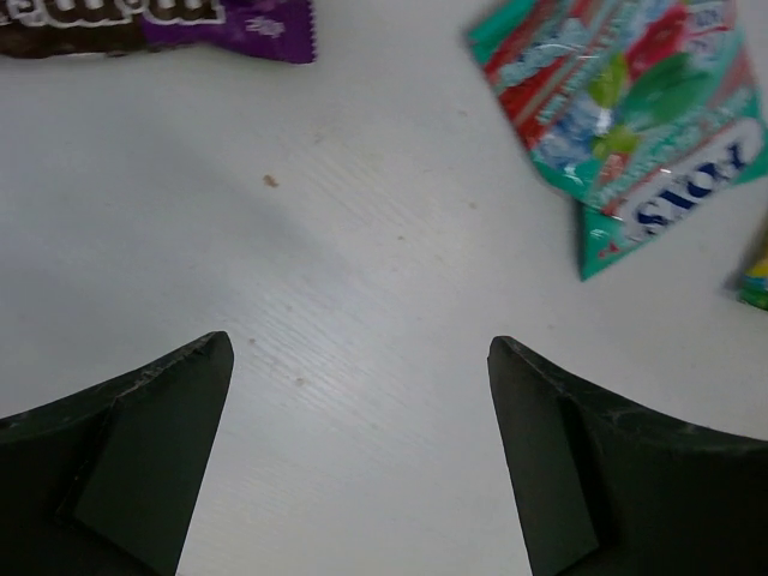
> How far forward until the jaws are level with the purple bag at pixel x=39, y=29?
roughly 0.097 m
> The purple bag left of the gripper? (yes/no)
yes
